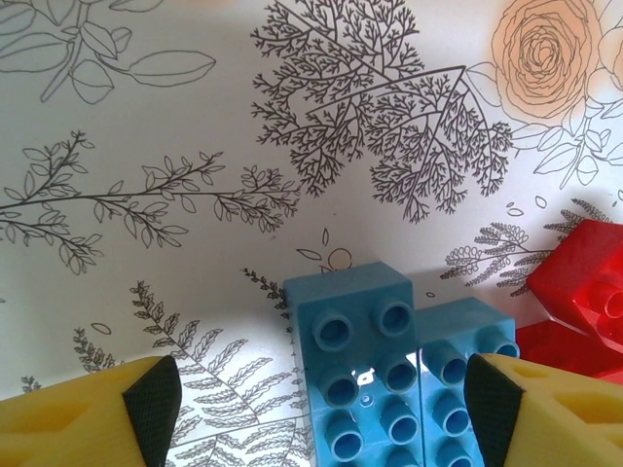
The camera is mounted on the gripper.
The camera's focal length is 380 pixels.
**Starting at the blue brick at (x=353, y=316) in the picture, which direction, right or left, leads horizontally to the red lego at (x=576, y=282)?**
right

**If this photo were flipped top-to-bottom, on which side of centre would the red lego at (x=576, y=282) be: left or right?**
right

